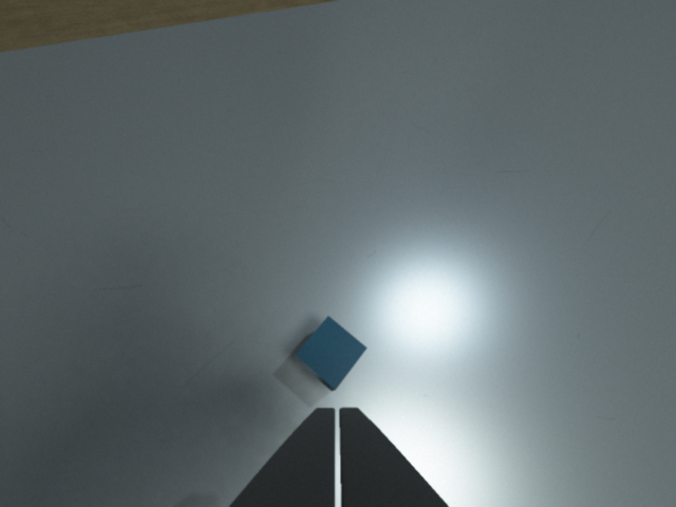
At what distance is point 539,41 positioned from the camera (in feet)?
1.119

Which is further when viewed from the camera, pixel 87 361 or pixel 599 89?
pixel 599 89

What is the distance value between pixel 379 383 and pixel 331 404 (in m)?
0.030

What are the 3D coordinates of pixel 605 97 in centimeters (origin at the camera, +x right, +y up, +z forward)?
(23.7, 13.8, 32.1)

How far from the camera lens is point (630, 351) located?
234 mm

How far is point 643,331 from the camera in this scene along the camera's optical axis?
24.0 centimetres

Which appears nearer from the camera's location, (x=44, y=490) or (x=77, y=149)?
(x=44, y=490)

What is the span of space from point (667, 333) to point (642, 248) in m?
0.061

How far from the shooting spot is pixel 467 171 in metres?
0.276

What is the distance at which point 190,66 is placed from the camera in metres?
0.290

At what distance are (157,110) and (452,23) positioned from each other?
27.3 centimetres

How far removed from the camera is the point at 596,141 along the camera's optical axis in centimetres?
30.0

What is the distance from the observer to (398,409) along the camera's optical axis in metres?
0.208

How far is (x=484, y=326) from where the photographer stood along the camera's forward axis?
0.231 m

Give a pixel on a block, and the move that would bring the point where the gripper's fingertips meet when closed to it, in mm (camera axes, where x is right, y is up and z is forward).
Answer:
(330, 353), offset (-4, -5, 86)

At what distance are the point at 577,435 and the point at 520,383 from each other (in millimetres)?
41

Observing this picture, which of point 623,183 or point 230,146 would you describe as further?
point 623,183

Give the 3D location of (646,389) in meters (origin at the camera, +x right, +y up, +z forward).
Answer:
(0.192, -0.084, 0.225)
